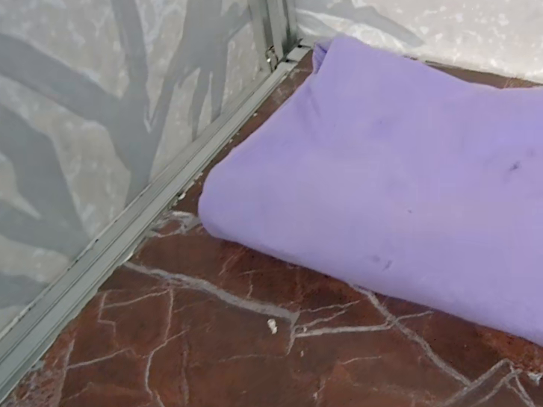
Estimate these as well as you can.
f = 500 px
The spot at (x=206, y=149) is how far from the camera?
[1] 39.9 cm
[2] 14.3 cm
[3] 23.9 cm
[1] 39.9 cm
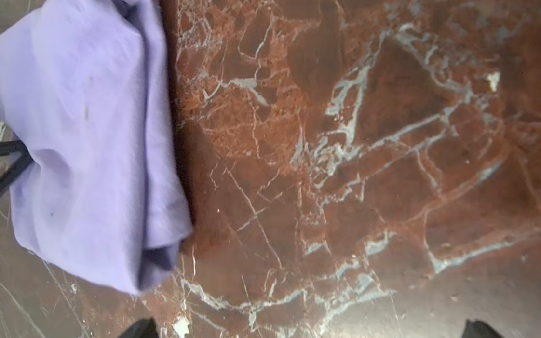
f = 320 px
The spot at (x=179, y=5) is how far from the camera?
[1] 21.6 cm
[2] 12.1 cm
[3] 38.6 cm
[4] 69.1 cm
[1] 21.6 cm
